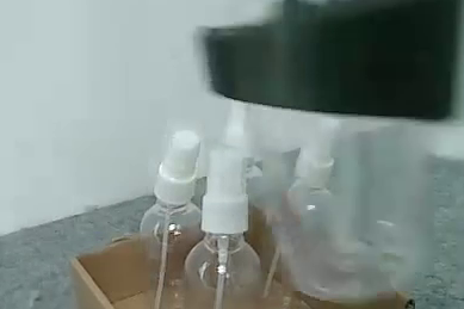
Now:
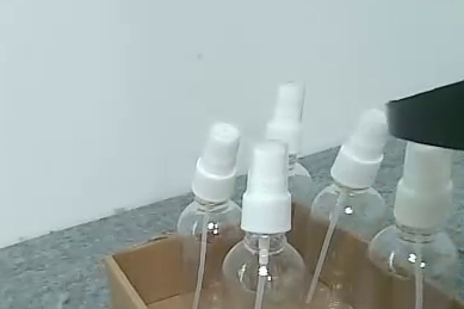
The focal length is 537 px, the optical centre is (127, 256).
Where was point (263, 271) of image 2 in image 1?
[222, 269]
